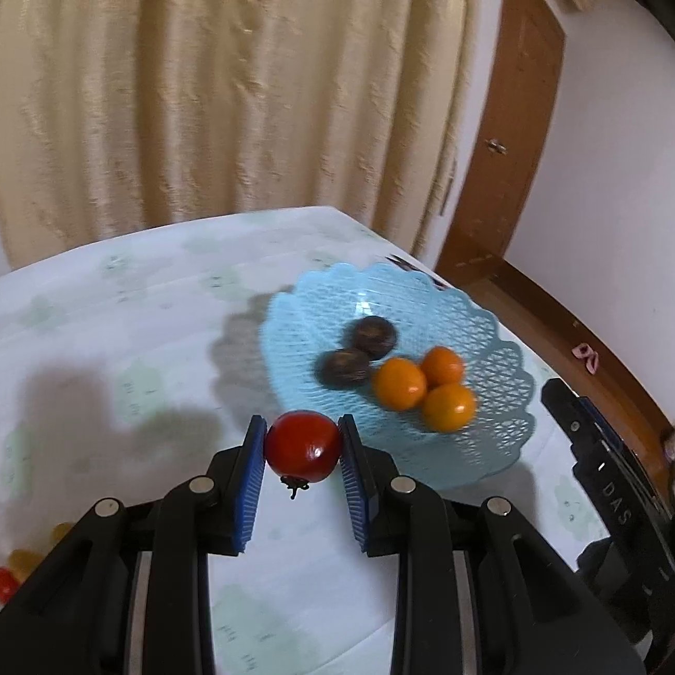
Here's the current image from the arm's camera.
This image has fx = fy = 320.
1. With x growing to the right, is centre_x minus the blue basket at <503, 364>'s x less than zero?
yes
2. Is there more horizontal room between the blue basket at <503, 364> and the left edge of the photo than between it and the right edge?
yes
